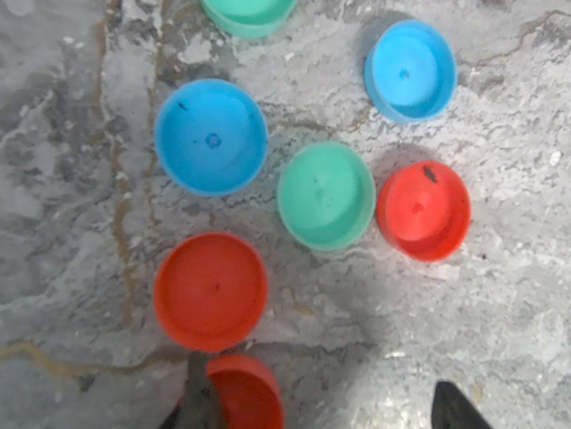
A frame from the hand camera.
A scan reads the image's pixels row by row starting from the top. Which does it reach first, the outer red cap at [425, 198] or the blue cap at [410, 66]?
A. the blue cap
B. the outer red cap
A.
If the items were numbered upward starting from the bottom of the picture, which of the outer red cap at [425, 198] or the blue cap at [410, 66] gets the smaller number?
A. the blue cap
B. the outer red cap
B.
